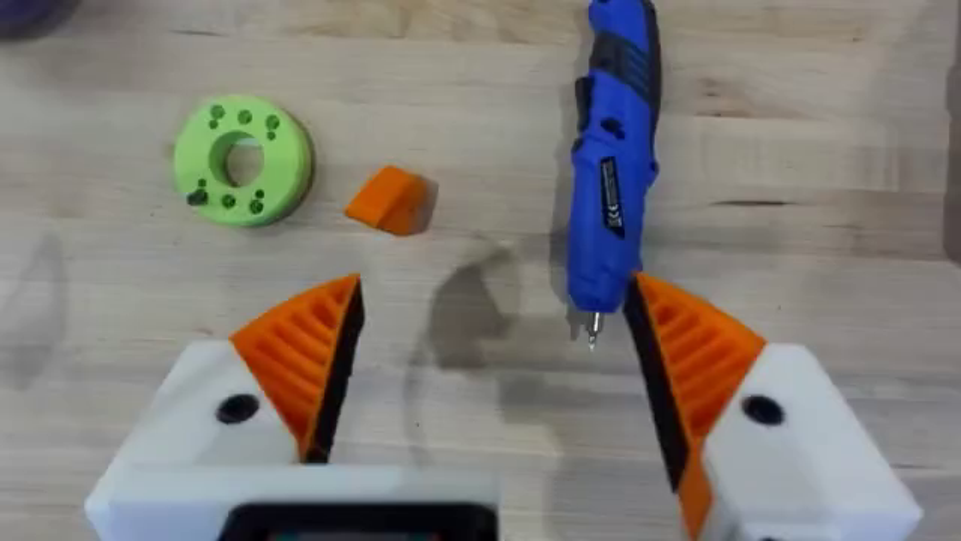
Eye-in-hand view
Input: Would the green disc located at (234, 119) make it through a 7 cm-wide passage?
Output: No
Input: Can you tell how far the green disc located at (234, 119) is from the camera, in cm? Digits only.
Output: 36.7
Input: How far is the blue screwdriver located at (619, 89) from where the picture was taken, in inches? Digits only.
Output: 13.4
